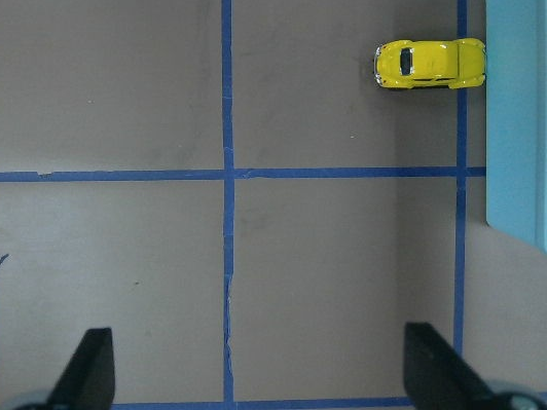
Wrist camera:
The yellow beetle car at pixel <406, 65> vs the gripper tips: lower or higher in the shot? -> Higher.
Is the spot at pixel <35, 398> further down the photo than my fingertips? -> Yes.
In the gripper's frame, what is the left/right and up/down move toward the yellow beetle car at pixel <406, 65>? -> Right: 0.162 m / up: 0.123 m.
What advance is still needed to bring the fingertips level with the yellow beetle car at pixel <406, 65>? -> Approximately 0.297 m.
